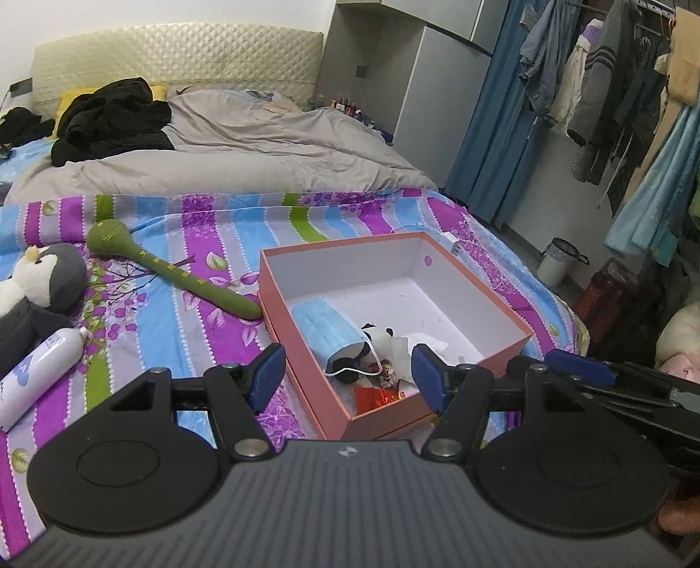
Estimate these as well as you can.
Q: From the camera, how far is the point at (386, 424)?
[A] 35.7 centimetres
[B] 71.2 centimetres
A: A
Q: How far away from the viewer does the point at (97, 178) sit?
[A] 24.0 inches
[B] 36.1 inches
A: A
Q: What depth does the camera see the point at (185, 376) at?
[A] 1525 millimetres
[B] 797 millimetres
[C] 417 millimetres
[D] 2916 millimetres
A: C
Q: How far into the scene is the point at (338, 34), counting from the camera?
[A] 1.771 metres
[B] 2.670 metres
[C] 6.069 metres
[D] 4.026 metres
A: A
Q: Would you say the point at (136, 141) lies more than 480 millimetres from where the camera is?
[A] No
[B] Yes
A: B
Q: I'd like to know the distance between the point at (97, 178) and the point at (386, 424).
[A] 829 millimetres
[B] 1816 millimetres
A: A
